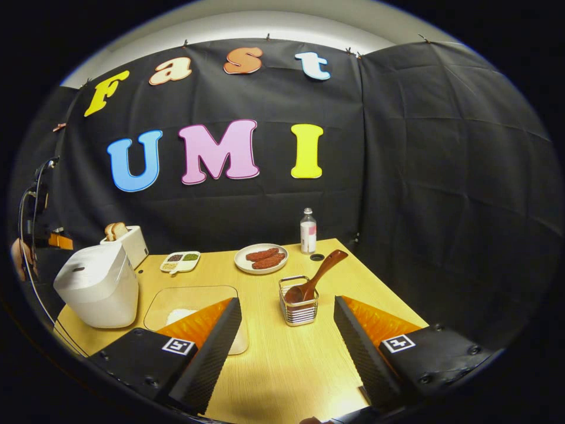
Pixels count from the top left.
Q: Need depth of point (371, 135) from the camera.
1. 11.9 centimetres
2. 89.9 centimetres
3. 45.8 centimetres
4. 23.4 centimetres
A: 2.
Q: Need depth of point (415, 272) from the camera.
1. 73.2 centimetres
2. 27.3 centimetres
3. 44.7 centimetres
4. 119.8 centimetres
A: 1.
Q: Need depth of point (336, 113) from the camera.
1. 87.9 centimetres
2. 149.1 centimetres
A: 1.
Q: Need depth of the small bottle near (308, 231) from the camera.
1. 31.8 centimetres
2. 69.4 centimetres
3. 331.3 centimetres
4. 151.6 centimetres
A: 2.
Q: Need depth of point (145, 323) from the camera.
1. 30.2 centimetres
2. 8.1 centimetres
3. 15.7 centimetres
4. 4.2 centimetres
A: 1.
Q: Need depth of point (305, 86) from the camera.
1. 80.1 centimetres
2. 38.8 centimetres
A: 1.
